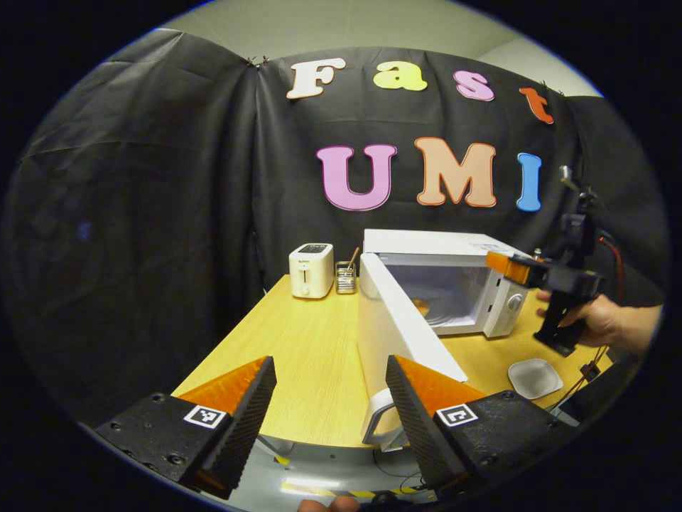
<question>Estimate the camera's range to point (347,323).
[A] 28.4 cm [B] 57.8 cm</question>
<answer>B</answer>
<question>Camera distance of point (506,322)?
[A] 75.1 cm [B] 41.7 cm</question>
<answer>B</answer>
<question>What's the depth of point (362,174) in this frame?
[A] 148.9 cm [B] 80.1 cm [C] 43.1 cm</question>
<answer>B</answer>
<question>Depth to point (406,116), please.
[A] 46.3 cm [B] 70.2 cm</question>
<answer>B</answer>
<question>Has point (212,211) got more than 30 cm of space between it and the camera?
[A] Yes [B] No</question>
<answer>A</answer>
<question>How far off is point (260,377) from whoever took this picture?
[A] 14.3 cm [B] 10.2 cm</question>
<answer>B</answer>
